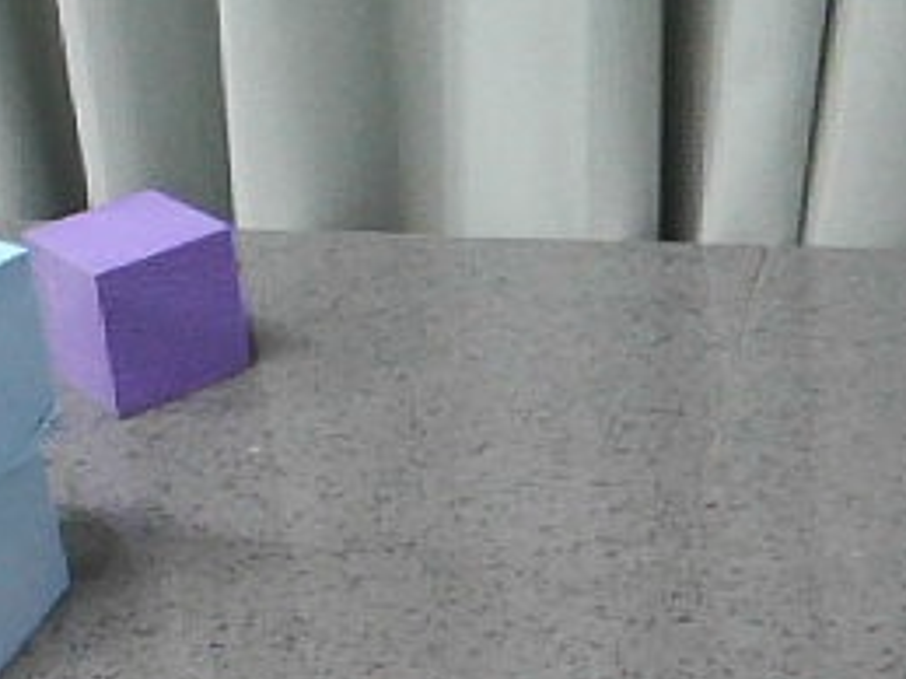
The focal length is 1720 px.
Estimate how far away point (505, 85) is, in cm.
73.9
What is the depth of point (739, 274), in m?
0.696
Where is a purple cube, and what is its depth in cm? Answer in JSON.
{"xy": [145, 316], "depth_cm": 63.6}
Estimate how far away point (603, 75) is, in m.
0.708
